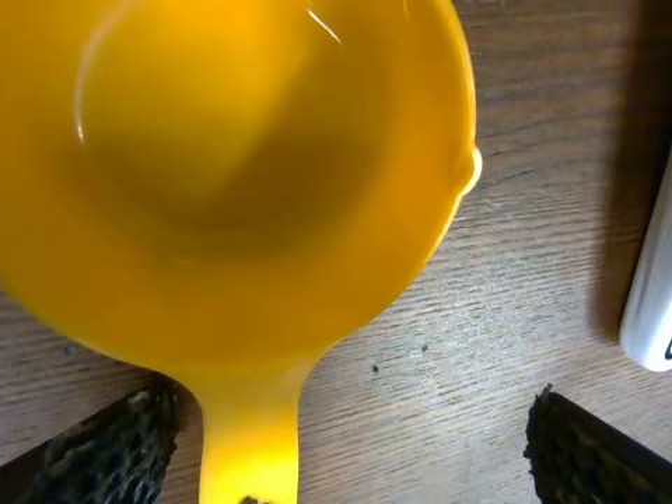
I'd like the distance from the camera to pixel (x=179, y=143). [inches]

About 3.2 in.

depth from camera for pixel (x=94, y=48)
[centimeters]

About 7.0 cm.

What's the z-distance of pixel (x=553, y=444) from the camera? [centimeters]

About 8.9 cm.

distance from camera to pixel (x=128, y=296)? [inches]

About 2.7 in.

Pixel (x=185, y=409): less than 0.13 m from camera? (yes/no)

Yes.

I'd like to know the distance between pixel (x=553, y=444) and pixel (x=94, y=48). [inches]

About 4.2 in.

